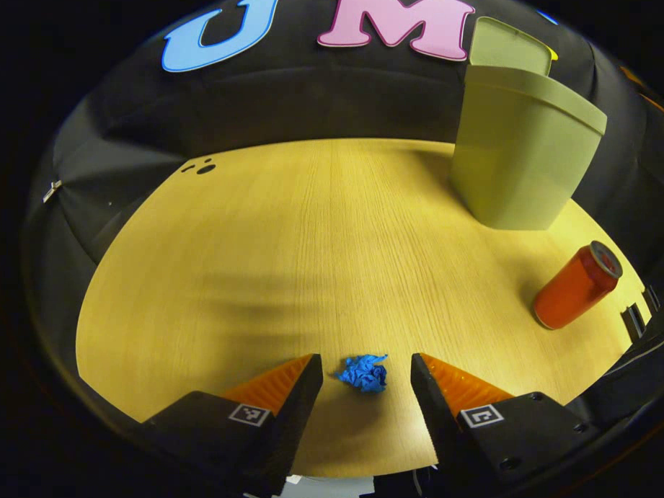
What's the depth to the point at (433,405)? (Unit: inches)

Roughly 3 inches

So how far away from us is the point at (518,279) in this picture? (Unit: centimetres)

Roughly 21 centimetres

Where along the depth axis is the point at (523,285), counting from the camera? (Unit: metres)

Roughly 0.21 metres

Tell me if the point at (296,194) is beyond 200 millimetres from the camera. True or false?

True

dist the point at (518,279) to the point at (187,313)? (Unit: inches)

Roughly 15 inches

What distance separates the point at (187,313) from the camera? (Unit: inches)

Roughly 8 inches

